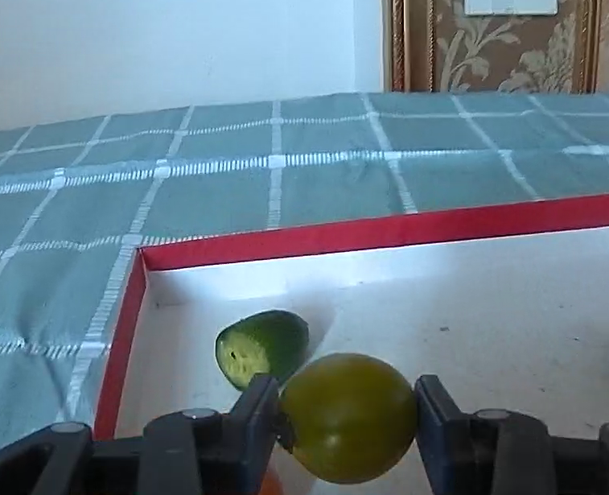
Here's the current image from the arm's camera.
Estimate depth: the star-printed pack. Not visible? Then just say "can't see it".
can't see it

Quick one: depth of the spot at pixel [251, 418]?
roughly 0.110 m

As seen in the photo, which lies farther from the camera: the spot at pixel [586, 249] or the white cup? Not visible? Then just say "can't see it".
can't see it

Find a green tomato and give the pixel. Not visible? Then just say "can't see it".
[349, 418]

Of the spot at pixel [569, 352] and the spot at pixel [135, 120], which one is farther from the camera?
the spot at pixel [135, 120]

